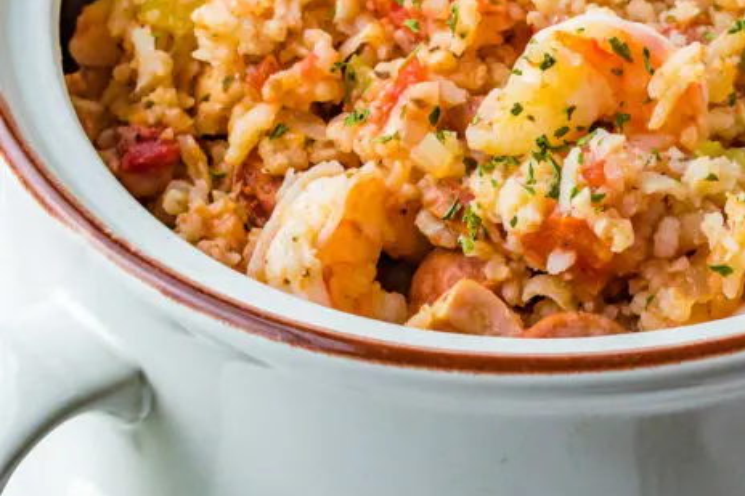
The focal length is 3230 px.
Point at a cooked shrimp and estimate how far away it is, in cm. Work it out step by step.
Position in the image: (588, 85)
Edge pixels: (469, 124), (700, 56)
Apparent span = √((700 - 469)² + (124 - 56)²) = 241 px
Actual span ≈ 4.3 cm
Depth = focal length × actual span / apparent span = 3230 × 4.3 / 241 = 57.6 cm
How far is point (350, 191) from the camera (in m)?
0.56
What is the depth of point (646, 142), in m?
0.57
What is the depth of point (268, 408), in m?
0.52
